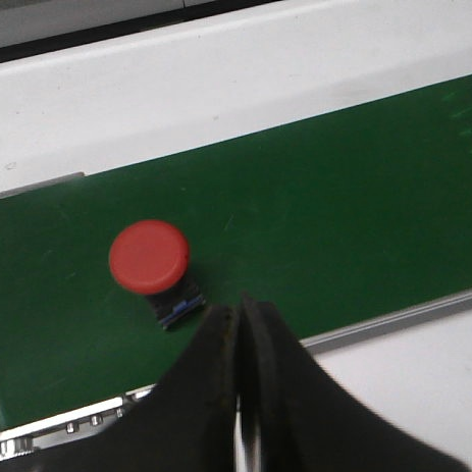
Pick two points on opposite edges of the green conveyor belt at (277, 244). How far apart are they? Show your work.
True size ~ 14.2 cm
Edges: (248, 135), (303, 337)
Size in the image = sqrt((303 - 248)**2 + (337 - 135)**2) = 209 px
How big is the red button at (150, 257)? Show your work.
True size ~ 4.1 cm
Edges: (109, 257), (188, 257)
Size in the image = 188 - 109 = 79 px
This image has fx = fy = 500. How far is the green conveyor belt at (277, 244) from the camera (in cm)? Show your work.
Distance = focal length * true size / size in the image = 500 * 14.2 / 209 = 34.0 cm
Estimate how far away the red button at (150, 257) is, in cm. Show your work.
Distance = focal length * true size / size in the image = 500 * 4.1 / 79 = 25.9 cm
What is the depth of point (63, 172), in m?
0.42
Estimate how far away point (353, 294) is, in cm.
30.3
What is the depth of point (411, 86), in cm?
44.3
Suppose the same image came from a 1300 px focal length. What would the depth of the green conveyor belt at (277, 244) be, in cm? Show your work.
Distance = focal length * true size / size in the image = 1300 * 14.2 / 209 = 88.3 cm
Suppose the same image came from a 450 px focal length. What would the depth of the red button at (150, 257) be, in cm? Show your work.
Distance = focal length * true size / size in the image = 450 * 4.1 / 79 = 23.4 cm
